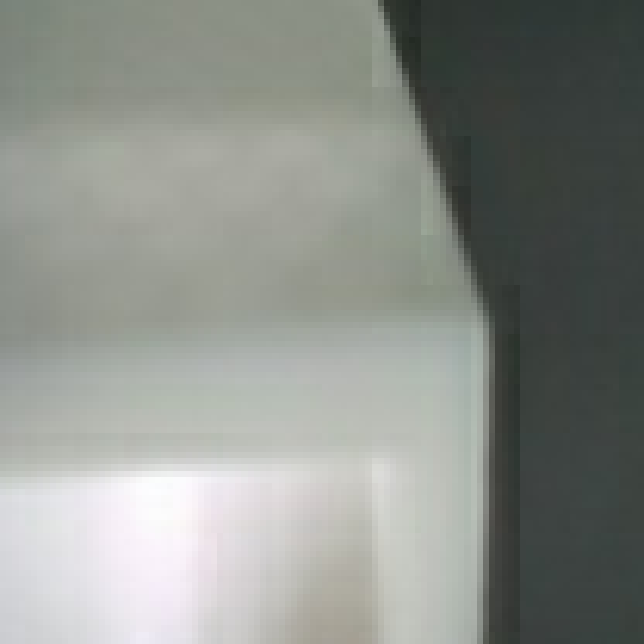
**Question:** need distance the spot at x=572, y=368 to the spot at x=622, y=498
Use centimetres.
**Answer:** 1.9 centimetres

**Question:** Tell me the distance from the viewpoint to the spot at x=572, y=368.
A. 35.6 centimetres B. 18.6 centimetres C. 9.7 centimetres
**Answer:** B

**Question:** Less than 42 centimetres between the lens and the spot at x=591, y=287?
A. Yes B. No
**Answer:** A

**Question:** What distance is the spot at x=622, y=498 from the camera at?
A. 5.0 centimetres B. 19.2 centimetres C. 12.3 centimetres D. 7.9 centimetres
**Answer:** B

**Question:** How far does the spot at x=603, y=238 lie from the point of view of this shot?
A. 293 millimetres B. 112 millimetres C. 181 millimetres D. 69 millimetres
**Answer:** C

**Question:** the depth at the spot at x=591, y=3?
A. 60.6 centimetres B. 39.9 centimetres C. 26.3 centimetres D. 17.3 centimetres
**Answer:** D

